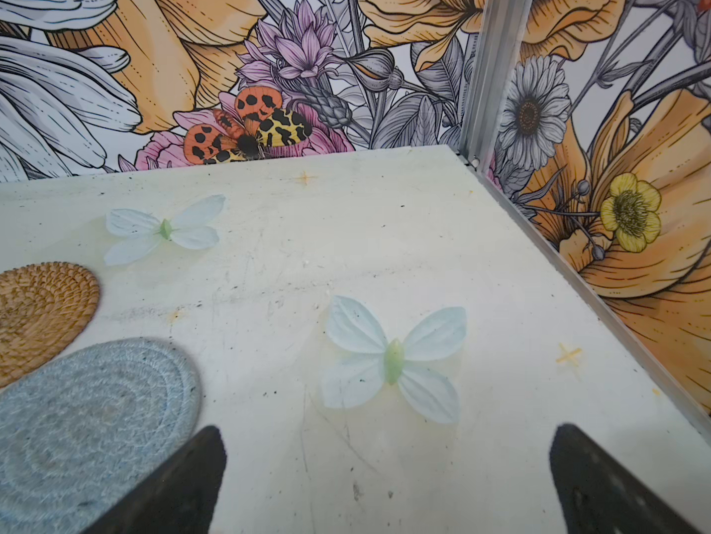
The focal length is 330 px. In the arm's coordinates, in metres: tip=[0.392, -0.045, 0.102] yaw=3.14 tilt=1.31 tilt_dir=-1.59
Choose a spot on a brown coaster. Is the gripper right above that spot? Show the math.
Brown coaster: pixel (1, 327)
Spot straight below the gripper: (376, 529)
Gap right in the image ≈ -0.255 m
Gap up in the image ≈ 0.104 m
Image right, in the arm's axes = (cos(yaw), sin(yaw)) = (cos(3.14), sin(3.14)) = (-1.000, 0.002)
Image up, in the arm's axes = (-sin(yaw), cos(yaw)) = (-0.002, -1.000)
Move = gap right * image right + gap up * image up = -0.255 * (-1.000, 0.002) + 0.104 * (-0.002, -1.000) = (0.255, -0.105) m
New position = tip + move = (0.392, -0.045) + (0.255, -0.105) = (0.647, -0.150) m
Distance to move = sqrt(0.255^2 + (-0.105)^2) = 0.276 m
Lined up (within 0.02 m)? 0.276 >= 0.02, so no
